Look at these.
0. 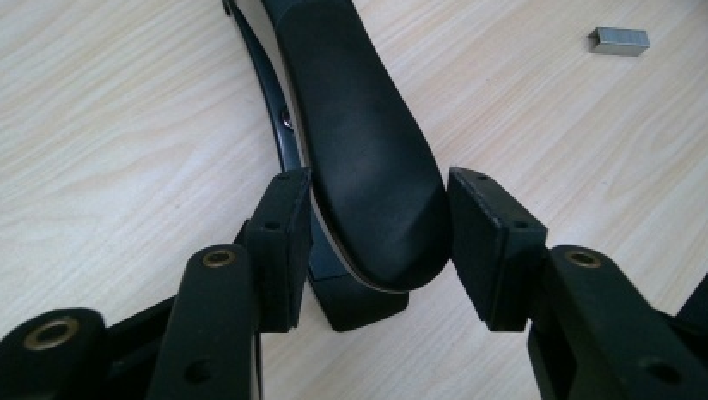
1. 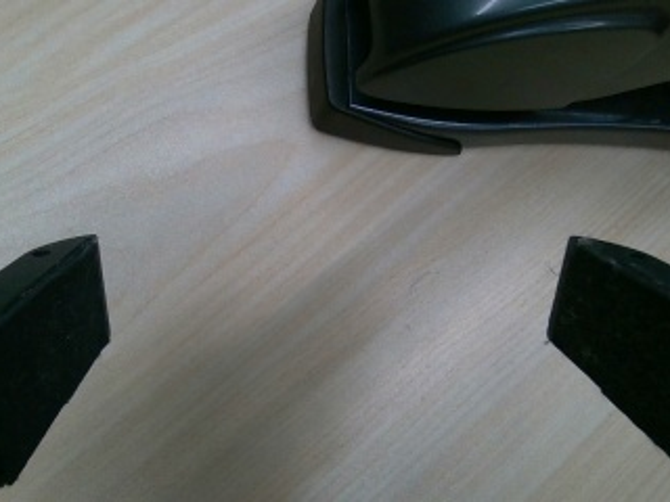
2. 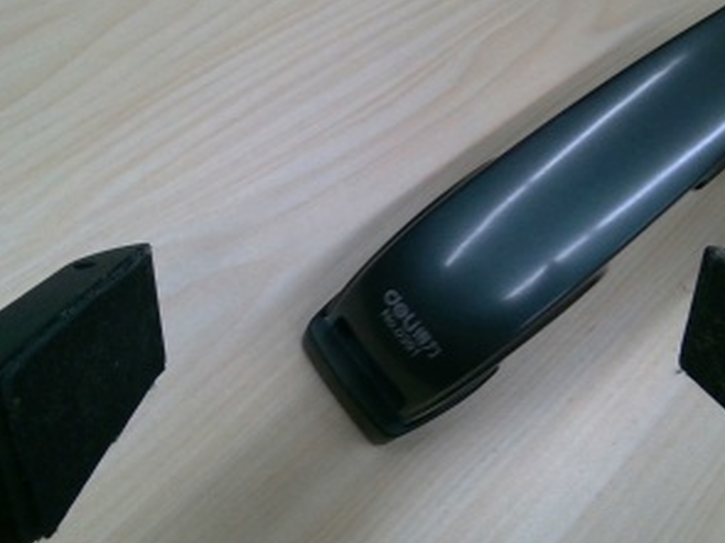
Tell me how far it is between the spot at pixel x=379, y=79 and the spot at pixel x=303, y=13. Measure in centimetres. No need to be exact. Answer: 5 centimeters.
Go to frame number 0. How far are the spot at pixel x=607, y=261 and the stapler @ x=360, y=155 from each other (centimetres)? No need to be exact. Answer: 6 centimeters.
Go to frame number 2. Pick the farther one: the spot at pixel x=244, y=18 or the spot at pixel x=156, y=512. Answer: The spot at pixel x=244, y=18.
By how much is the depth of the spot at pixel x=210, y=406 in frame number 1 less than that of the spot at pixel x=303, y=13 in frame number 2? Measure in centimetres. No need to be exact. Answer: 11 centimeters.
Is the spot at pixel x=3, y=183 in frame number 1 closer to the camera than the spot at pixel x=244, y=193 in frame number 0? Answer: Yes.
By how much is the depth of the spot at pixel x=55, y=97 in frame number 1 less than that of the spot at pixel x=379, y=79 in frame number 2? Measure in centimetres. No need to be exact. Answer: 10 centimeters.
